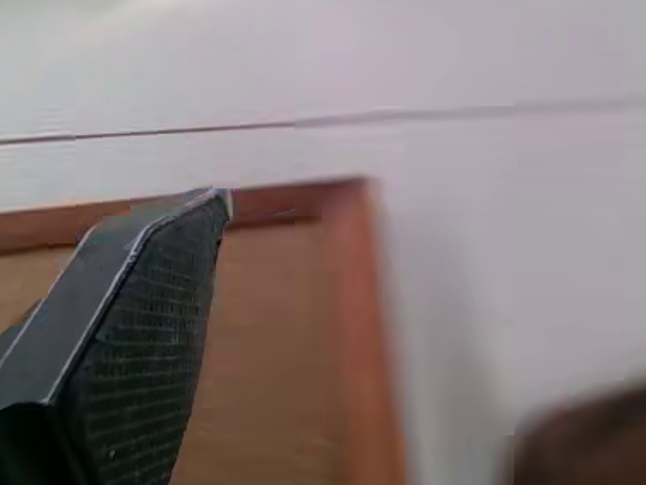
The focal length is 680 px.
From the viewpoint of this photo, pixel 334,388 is 18.6cm away.
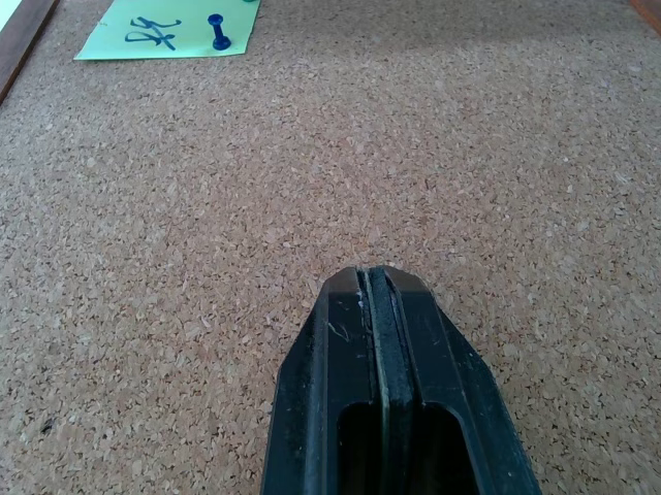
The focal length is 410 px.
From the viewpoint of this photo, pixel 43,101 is 16.1cm away.
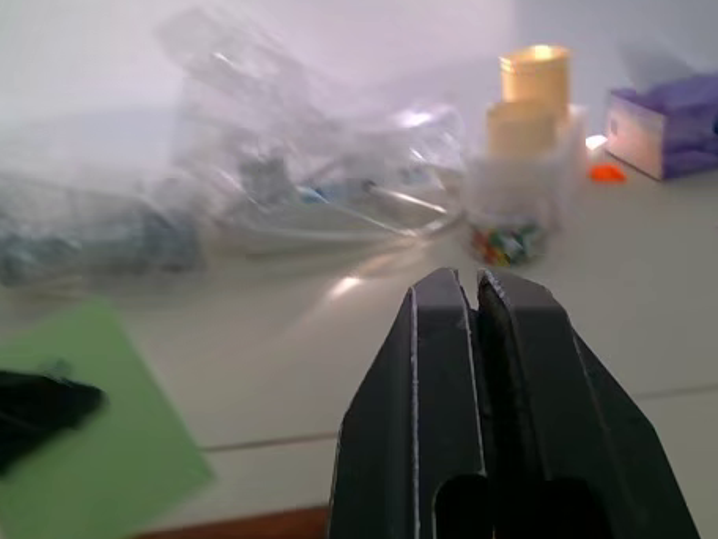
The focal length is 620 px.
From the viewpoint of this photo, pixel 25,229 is 50.8cm away.
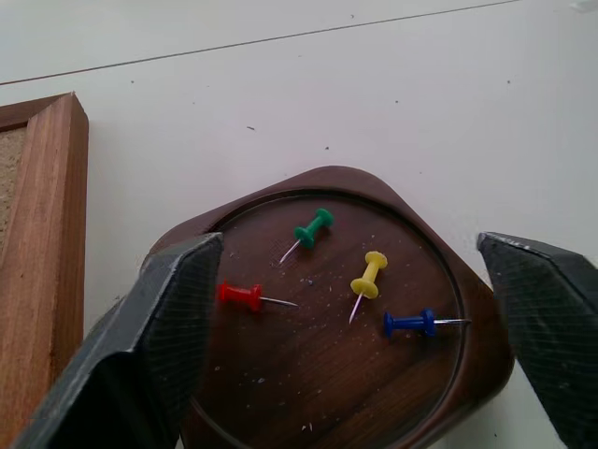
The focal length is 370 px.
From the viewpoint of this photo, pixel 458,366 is 9.9cm away.
